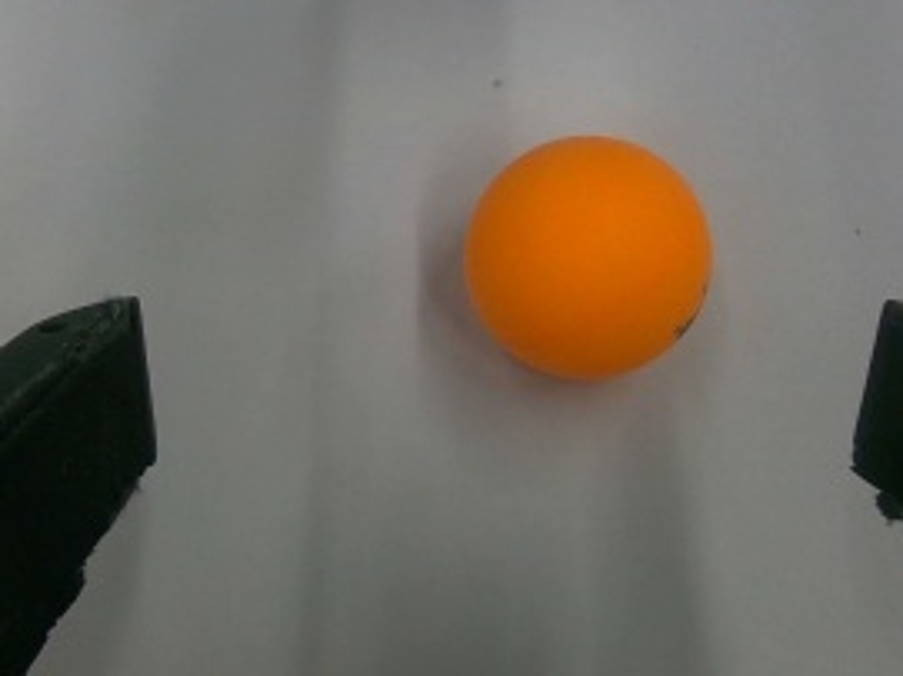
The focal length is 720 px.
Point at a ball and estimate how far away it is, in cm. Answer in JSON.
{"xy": [588, 258], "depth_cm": 10.7}
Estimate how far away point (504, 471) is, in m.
0.132
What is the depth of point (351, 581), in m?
0.128
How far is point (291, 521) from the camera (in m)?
0.130
